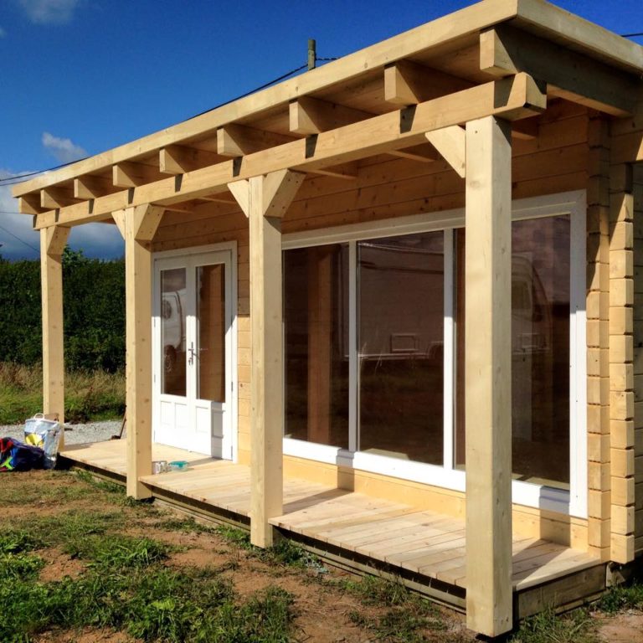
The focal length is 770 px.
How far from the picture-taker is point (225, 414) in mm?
7641

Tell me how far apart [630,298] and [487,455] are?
1370 millimetres

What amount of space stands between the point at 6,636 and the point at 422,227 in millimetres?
3561

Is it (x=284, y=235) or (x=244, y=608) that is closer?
(x=244, y=608)

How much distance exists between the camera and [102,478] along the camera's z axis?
300 inches

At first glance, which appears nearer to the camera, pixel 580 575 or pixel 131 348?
pixel 580 575

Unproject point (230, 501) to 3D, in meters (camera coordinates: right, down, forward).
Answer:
(-0.67, 1.33, 5.73)

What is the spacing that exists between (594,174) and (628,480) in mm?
1710

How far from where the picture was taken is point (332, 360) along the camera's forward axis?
21.0 ft

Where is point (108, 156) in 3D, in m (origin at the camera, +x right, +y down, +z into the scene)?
(-1.82, -1.41, 6.63)

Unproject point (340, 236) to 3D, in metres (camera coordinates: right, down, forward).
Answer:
(0.15, -0.68, 6.20)

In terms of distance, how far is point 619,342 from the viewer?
4.29 m

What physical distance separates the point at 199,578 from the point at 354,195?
3.06 meters

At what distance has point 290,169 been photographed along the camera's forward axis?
16.5ft

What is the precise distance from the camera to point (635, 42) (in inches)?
162

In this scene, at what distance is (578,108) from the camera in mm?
4426

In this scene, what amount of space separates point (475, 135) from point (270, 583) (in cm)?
275

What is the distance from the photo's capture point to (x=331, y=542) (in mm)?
4613

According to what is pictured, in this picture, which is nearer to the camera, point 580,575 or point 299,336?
point 580,575

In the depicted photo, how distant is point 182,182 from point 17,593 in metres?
3.22

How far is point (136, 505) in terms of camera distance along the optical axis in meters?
6.53

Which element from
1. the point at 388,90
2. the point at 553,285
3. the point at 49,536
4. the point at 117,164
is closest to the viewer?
the point at 388,90

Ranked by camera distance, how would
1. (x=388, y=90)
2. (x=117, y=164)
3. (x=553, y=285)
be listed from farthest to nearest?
(x=117, y=164)
(x=553, y=285)
(x=388, y=90)
